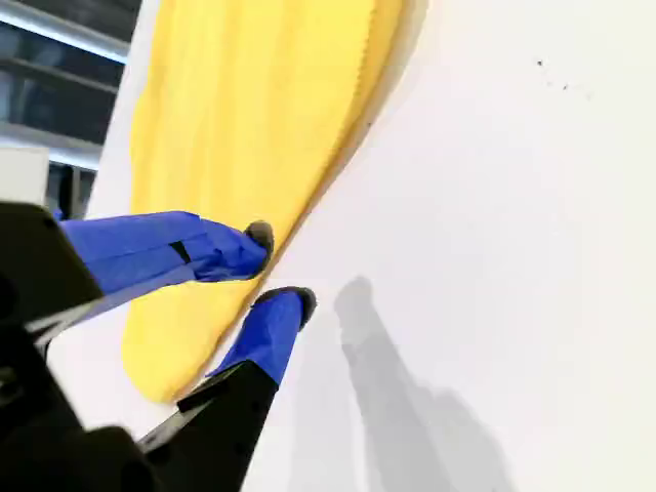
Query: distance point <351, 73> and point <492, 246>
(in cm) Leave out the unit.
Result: 8.6
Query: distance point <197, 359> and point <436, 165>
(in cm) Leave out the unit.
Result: 16.3
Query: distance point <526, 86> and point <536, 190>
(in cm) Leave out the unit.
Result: 2.8
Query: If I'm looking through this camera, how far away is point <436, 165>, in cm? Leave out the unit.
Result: 13.7
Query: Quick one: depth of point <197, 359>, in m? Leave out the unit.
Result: 0.237
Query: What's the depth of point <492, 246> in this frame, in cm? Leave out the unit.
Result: 11.9
